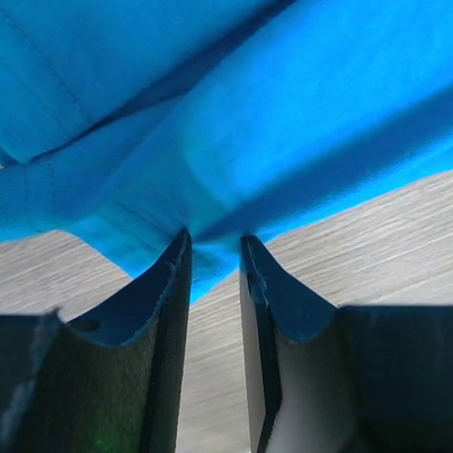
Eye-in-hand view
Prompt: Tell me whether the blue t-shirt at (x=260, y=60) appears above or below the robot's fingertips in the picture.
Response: In the picture, the blue t-shirt at (x=260, y=60) is above the robot's fingertips.

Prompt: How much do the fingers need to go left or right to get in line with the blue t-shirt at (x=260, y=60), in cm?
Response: Roughly 1cm to the right.

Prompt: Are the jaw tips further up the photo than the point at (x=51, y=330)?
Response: Yes.

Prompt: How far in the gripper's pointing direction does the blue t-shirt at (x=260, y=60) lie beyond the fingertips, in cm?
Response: 1cm along the approach axis.

